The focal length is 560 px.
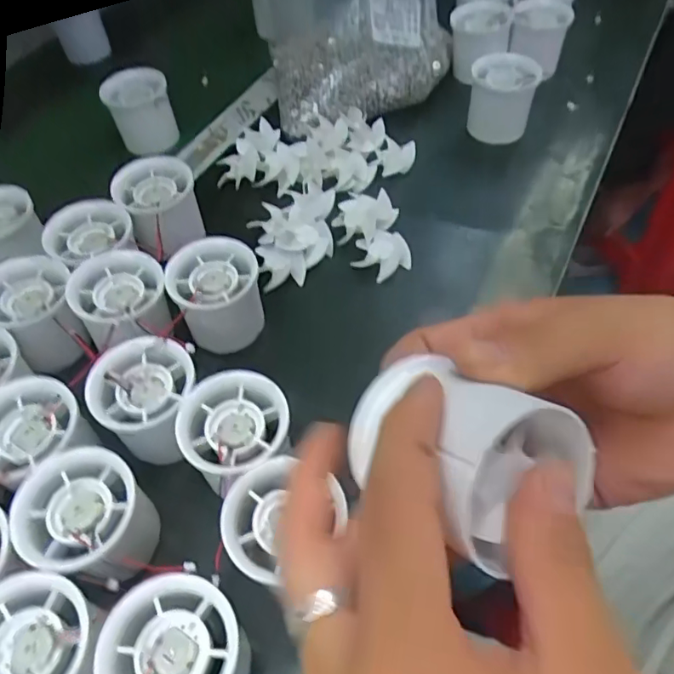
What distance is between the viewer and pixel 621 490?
211 mm

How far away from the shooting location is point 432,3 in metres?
0.470

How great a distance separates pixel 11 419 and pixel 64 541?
7.8cm

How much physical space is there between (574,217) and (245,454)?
312 mm

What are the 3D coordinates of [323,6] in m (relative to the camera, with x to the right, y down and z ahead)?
(-0.012, -0.294, 0.502)

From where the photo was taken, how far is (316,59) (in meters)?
0.499

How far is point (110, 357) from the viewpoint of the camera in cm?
30.9

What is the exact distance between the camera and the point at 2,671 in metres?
0.234

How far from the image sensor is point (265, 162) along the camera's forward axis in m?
0.448

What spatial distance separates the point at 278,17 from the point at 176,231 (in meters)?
0.251

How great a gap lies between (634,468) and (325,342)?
0.798 ft

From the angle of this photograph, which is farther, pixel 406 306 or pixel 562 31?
pixel 562 31

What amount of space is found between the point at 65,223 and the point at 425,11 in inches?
13.40

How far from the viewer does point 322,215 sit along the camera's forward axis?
1.395 feet

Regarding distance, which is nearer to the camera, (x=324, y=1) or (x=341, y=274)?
(x=341, y=274)

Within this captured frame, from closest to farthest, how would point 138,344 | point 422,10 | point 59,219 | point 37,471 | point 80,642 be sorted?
point 80,642 → point 37,471 → point 138,344 → point 59,219 → point 422,10

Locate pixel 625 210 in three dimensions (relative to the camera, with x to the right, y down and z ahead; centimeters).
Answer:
(64.7, -28.3, 126.3)

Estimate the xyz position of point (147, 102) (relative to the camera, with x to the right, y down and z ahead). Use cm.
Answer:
(-15.9, -19.7, 47.5)

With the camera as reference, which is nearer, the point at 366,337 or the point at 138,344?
the point at 138,344

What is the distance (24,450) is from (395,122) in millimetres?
376

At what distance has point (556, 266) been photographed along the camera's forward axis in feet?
1.322

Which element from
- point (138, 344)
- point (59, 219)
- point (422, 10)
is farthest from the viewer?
point (422, 10)

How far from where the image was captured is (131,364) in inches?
12.32
